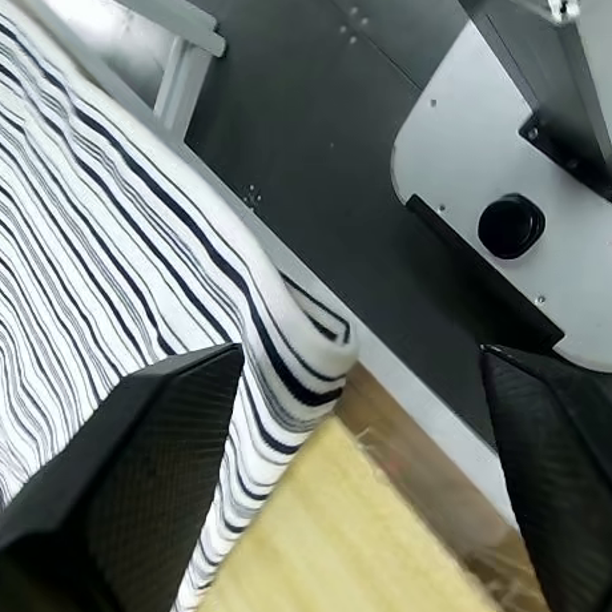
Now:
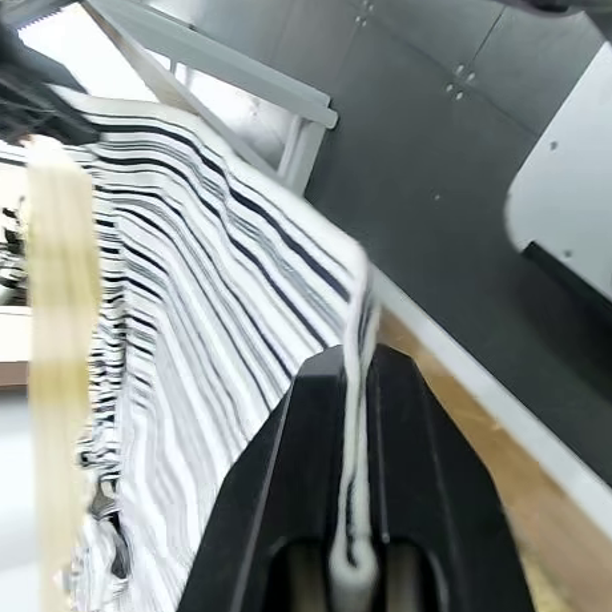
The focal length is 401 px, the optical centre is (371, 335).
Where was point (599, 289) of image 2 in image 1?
[466, 240]
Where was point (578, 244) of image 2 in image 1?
[450, 198]
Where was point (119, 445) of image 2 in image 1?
out of view
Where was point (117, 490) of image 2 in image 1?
out of view
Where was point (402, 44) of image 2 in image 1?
out of view
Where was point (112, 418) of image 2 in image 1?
out of view
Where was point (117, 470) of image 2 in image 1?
out of view
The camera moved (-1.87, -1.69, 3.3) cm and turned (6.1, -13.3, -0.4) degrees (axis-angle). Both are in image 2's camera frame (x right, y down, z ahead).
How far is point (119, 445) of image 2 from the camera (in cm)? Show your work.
In image 1: out of view, so can't triangulate
Depth by eye ≈ 28.8 cm
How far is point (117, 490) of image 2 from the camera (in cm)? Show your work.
In image 1: out of view, so can't triangulate
Depth by eye ≈ 28.5 cm
